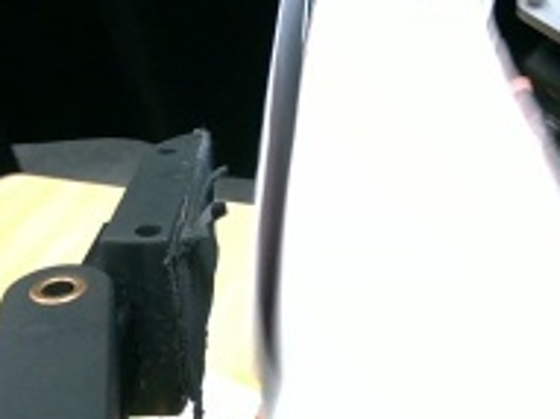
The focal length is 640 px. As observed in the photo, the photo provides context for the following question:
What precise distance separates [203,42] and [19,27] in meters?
0.461

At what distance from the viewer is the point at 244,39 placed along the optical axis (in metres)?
1.203

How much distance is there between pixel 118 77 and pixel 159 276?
138.9cm

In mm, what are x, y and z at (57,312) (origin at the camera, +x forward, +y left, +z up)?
(68, 24, -11)

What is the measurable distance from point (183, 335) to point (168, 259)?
0.011 meters

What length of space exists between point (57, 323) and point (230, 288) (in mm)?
406

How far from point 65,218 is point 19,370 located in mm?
535

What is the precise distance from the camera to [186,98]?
1.343m

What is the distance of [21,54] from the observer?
1443 mm

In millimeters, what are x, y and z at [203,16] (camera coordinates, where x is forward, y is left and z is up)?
(1214, 146, 370)

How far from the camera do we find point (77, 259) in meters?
0.517

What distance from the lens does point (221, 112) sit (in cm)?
132.7

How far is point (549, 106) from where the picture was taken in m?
0.221

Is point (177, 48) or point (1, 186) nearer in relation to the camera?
point (1, 186)

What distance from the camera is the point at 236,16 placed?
1.185 metres

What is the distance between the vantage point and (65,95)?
148.1 cm

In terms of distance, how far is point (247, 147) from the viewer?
1352mm

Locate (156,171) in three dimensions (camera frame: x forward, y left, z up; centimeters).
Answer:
(9.6, 1.8, 0.6)

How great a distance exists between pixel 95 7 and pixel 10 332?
1360 millimetres
